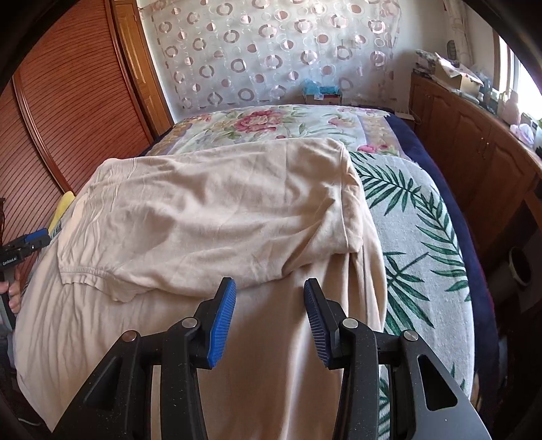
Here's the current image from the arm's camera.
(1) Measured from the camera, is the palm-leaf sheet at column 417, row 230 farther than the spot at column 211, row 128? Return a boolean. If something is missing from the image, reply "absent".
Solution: False
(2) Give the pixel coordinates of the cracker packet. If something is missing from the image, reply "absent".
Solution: absent
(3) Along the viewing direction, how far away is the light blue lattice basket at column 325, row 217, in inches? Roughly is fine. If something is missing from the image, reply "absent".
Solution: absent
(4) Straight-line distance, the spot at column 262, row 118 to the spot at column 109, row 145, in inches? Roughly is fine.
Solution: 34 in
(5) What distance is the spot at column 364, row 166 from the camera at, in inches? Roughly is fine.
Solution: 12 in
